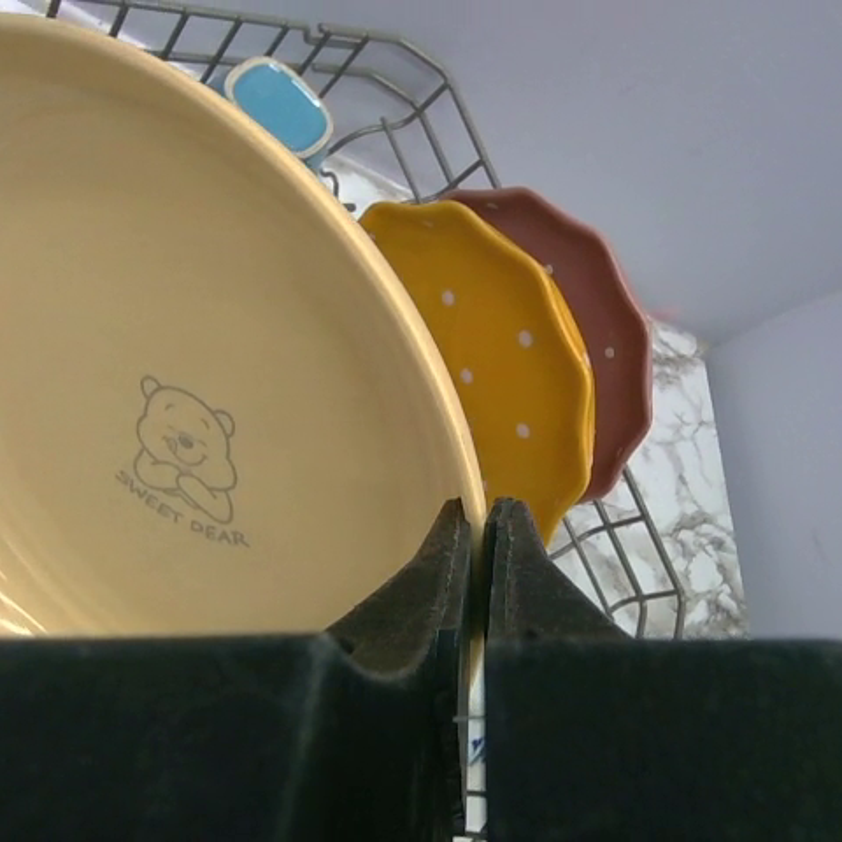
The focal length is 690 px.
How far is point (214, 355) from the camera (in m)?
0.163
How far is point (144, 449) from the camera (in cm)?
17.7
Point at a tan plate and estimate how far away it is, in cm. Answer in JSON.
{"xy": [213, 434], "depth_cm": 17.0}
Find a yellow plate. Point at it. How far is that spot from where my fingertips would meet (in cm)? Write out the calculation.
Where the fingertips would meet: pixel (494, 516), depth ≈ 14.9 cm
Yellow plate: pixel (493, 311), depth ≈ 33.5 cm
Ahead = object depth - fingertip depth = 33.5 - 14.9 = 18.6 cm
Right of the fingertips ≈ -0.8 cm
Down from the fingertips ≈ -7.5 cm
Straight-line distance = sqrt(ahead^2 + right^2 + down^2) = sqrt(18.6^2 + (-0.8)^2 + (-7.5)^2) = 20.1 cm
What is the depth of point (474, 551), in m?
0.118
